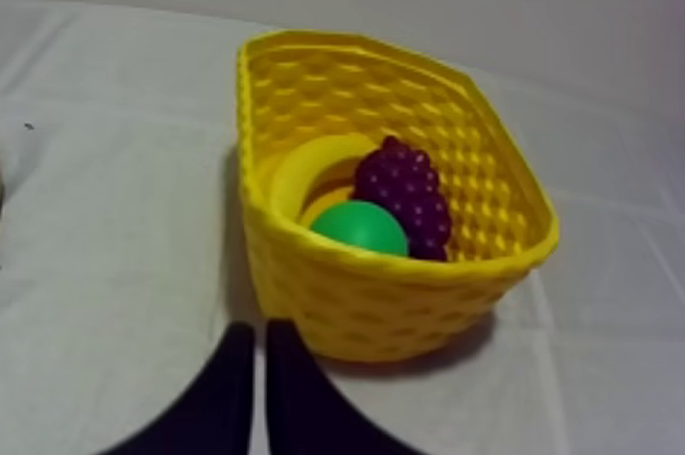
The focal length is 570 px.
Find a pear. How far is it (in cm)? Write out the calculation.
Pixel: (360, 226)
Edge pixels: (320, 214), (406, 235)
Span in pixels = sqrt((406 - 320)^2 + (235 - 214)^2) = 89 px
True span ≈ 5.3 cm
Depth = focal length * true span / span in pixels = 570 * 5.3 / 89 = 33.9 cm
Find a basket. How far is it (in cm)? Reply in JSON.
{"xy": [360, 302], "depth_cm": 26.1}
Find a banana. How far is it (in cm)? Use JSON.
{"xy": [309, 168], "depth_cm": 39.1}
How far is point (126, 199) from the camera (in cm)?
38.5
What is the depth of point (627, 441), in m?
0.30
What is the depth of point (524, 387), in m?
0.32
